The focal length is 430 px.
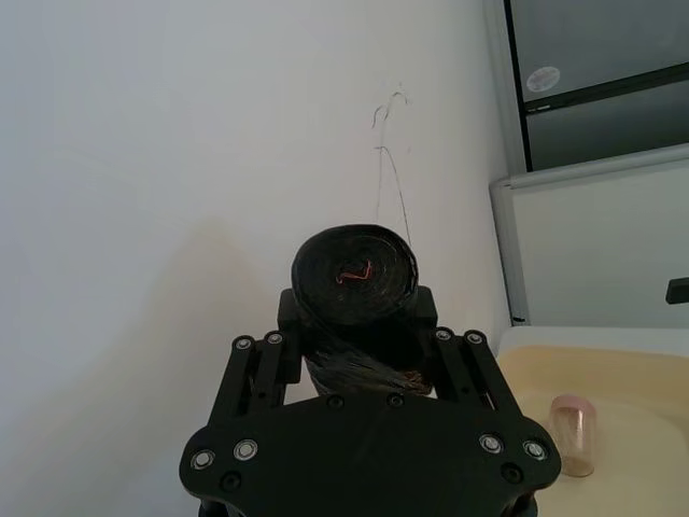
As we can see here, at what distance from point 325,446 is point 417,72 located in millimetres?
472

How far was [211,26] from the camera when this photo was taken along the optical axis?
0.643ft

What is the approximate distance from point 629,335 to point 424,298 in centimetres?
60.6

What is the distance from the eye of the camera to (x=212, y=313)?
7.61 inches

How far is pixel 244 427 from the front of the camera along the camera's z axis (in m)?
0.106

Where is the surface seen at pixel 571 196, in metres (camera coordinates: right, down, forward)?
(0.468, -0.131, 0.866)

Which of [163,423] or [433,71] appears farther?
[433,71]

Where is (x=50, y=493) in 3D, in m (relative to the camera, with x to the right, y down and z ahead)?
(-0.091, 0.072, 0.129)

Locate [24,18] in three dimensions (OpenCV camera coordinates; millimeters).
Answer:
(-96, -72, 126)

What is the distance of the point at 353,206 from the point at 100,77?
207mm

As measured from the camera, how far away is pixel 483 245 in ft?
2.641

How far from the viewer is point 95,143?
14.5cm

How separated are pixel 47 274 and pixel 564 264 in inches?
38.00

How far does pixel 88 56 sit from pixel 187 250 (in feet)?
0.257

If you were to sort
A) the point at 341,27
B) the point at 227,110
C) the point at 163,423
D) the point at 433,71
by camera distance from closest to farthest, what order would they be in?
the point at 163,423, the point at 227,110, the point at 341,27, the point at 433,71

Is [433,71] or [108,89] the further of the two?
[433,71]

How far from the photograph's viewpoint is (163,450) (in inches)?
6.56

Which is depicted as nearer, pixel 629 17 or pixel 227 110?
pixel 227 110

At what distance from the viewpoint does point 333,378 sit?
0.163 meters

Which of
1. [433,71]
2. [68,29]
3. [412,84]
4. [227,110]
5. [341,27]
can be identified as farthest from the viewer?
[433,71]

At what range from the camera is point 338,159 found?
1.011ft

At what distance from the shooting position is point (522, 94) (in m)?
1.080

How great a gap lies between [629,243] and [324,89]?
32.07 inches
